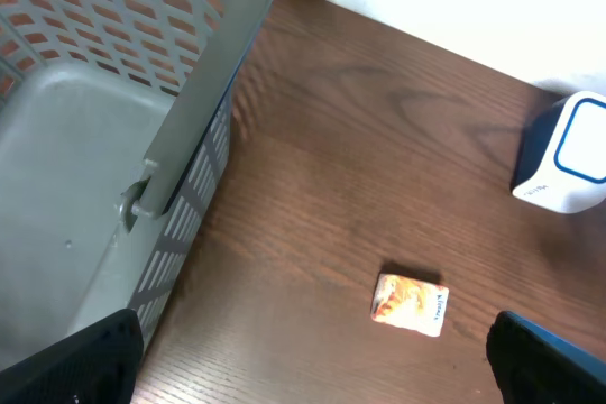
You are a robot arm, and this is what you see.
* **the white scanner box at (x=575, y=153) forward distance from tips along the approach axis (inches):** 12.5
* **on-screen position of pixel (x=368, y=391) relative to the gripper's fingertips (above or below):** below
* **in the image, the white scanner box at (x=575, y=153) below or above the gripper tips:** above
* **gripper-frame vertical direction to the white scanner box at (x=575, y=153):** down
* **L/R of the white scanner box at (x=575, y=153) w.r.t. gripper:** right
